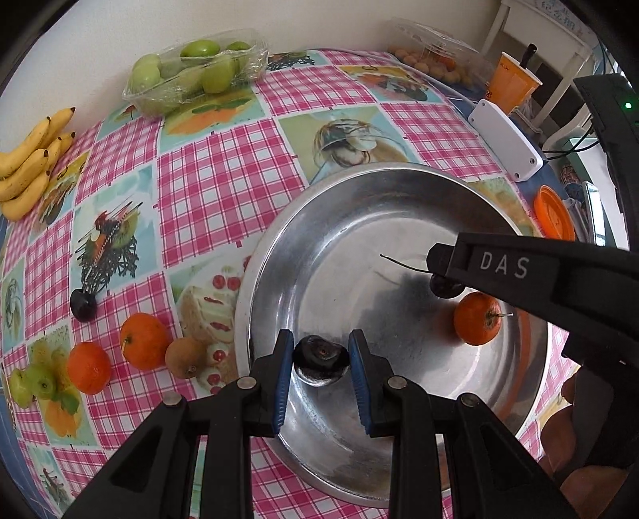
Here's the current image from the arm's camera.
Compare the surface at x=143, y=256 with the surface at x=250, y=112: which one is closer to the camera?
the surface at x=143, y=256
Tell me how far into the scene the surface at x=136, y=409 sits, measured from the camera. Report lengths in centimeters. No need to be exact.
approximately 12 cm
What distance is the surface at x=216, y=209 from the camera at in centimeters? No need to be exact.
approximately 17 cm
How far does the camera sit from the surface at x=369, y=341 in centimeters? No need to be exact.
approximately 15 cm
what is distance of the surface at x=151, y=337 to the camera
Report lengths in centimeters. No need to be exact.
approximately 12 cm
